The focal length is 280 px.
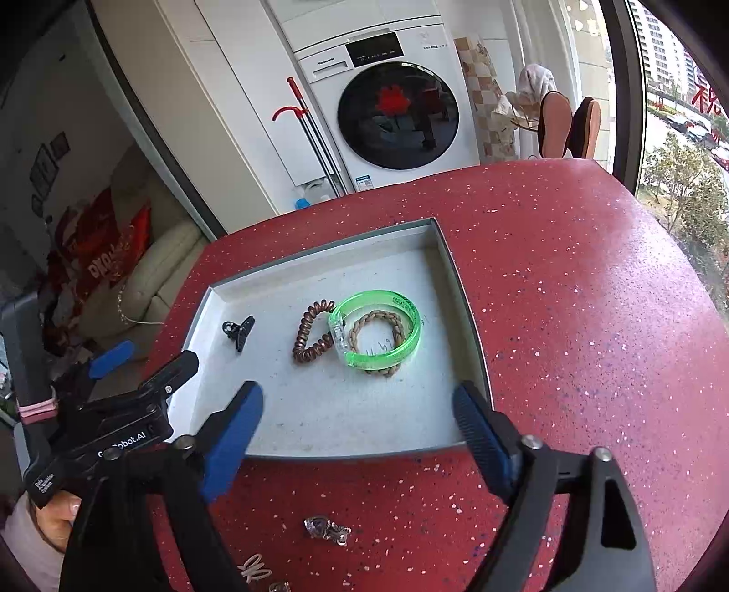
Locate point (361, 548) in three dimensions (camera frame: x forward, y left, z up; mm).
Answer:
(139, -3, -161)

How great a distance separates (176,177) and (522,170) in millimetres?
1159

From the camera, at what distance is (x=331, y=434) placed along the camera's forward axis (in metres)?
0.198

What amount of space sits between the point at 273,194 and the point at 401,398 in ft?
3.450

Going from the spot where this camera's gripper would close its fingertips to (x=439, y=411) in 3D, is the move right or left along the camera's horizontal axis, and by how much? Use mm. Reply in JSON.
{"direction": "right", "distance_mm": 57}

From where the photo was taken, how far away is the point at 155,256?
0.865m

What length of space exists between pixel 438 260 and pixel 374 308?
0.084m

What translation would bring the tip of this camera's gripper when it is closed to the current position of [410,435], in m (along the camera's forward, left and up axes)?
(0.050, -0.036, -0.050)

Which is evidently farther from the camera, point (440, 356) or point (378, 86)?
point (378, 86)

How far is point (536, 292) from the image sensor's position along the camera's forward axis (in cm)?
21.2

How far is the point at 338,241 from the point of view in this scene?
290mm

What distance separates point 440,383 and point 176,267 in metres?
1.118

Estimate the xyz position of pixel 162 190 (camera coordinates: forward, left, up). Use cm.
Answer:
(107.6, 98.5, 61.5)

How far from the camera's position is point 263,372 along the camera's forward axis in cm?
25.7

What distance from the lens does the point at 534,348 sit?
18.5cm

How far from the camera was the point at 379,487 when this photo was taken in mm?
165

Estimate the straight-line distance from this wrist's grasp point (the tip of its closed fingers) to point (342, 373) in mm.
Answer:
100

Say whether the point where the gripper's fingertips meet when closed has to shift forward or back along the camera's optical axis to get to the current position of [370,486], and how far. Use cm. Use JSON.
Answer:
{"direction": "forward", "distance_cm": 3.8}

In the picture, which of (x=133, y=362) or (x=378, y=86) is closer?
(x=378, y=86)

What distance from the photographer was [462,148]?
1.033 meters

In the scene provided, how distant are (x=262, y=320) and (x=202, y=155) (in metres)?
0.894

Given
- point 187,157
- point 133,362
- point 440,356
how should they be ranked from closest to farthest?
1. point 440,356
2. point 187,157
3. point 133,362

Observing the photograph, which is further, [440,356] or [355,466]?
[440,356]

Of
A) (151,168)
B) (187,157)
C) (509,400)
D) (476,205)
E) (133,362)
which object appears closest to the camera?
(509,400)

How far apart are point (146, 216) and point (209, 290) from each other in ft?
4.263

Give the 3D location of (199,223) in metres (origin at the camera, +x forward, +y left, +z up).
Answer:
(1.061, 0.695, 0.387)

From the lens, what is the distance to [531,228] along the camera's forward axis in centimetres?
25.8
